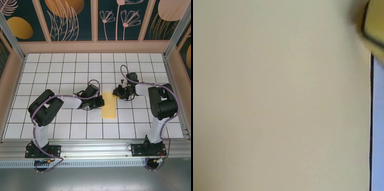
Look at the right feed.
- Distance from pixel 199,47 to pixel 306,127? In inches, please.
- around 2 in
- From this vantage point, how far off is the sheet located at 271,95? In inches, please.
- around 4 in
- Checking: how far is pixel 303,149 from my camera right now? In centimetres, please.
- around 12 cm
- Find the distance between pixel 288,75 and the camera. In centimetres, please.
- around 11 cm
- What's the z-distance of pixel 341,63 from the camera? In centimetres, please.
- around 13 cm
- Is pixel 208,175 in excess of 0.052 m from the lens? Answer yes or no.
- yes
